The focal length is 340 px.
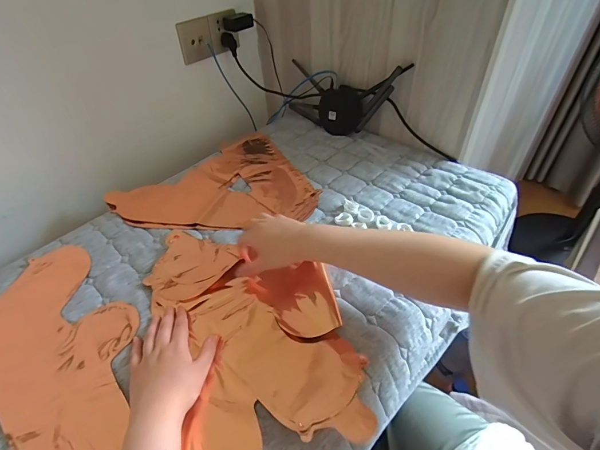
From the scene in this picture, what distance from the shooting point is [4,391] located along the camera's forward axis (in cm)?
42.2

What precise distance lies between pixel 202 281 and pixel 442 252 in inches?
13.87

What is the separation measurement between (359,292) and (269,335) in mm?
149

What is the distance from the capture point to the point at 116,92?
2.459ft

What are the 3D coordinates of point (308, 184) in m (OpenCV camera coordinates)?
(0.016, -0.086, 0.711)

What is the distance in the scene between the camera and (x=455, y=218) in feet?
2.03

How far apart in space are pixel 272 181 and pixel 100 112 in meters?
0.43

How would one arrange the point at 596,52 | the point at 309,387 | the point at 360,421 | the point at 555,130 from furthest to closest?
the point at 555,130
the point at 596,52
the point at 309,387
the point at 360,421

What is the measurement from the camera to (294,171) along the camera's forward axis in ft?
2.41

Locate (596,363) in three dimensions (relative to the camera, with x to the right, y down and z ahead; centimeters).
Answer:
(21.1, 9.9, 25.4)

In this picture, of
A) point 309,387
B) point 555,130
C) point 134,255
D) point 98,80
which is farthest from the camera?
point 555,130

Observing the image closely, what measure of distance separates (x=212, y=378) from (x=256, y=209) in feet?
1.07

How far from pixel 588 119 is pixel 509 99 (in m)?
0.48

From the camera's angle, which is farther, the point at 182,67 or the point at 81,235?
the point at 182,67

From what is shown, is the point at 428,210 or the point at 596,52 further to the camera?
the point at 596,52

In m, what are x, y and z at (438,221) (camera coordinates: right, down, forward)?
(0.244, -0.006, 0.616)

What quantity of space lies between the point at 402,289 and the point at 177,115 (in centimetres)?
67.4

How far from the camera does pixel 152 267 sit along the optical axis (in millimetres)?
567

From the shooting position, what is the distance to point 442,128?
72.3 cm

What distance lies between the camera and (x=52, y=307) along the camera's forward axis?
0.52 metres

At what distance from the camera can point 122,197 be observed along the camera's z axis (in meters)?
0.70

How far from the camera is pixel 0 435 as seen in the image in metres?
0.39

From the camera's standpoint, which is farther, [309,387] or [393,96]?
[393,96]
